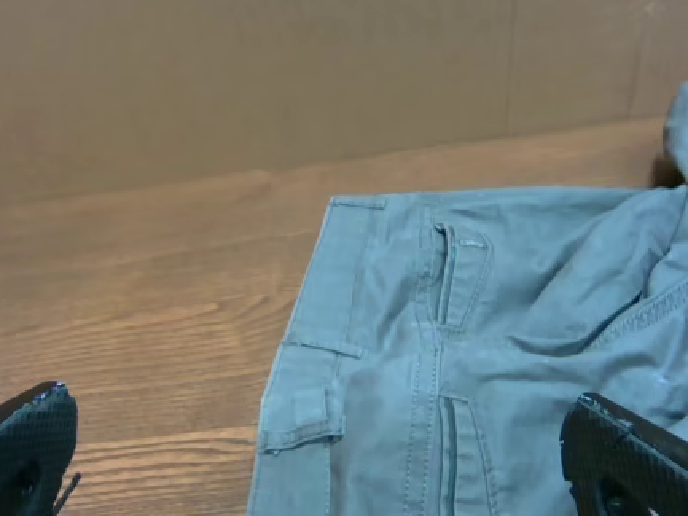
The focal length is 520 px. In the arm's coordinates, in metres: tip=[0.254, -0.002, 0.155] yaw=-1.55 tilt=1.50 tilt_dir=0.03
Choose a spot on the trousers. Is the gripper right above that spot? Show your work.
Trousers: pixel (531, 340)
Where the gripper would land: below the picture
Error right in the picture ~ 0.104 m
Error up in the picture ~ 0.162 m
Picture right, in the arm's axes = (cos(yaw), sin(yaw)) = (cos(-1.55), sin(-1.55)) = (0.021, -1.000)
Picture up, in the arm's axes = (-sin(yaw), cos(yaw)) = (1.000, 0.021)
Move = error right * picture right + error up * picture up = 0.104 * (0.021, -1.000) + 0.162 * (1.000, 0.021) = (0.164, -0.101) m
Target = tip + move = (0.254, -0.002) + (0.164, -0.101) = (0.418, -0.103) m
Length of the move = sqrt(0.164**2 + (-0.101)**2) = 0.193 m
Lined up (within 0.02 m)? 0.193 >= 0.02, so no
